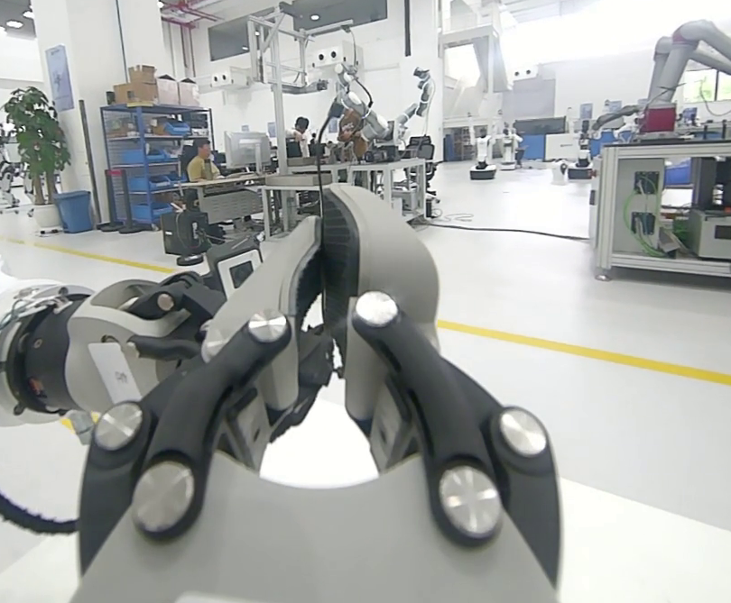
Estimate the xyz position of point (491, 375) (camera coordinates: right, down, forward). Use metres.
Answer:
(0.517, 0.280, 1.879)

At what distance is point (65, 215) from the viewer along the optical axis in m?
4.501

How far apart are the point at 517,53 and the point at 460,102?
4.373ft

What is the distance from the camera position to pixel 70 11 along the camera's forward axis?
129.44 inches

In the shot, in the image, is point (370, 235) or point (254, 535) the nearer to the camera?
point (254, 535)

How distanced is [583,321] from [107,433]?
2.562m

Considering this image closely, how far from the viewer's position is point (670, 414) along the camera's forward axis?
170.3 centimetres

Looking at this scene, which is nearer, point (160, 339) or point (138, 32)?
point (160, 339)

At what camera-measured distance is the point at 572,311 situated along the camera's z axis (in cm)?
245.6

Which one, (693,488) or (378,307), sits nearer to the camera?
(378,307)

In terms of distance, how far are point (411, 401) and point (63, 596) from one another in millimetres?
470

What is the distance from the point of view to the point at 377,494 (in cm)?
6.7

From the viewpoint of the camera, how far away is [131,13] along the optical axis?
12.174ft

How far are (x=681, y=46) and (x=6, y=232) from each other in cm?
685.9

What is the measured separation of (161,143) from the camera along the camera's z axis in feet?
14.471

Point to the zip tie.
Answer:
(322, 169)

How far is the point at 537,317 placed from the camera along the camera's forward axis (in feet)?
7.806

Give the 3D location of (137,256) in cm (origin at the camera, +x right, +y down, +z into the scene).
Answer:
(-225.6, -45.1, 372.4)
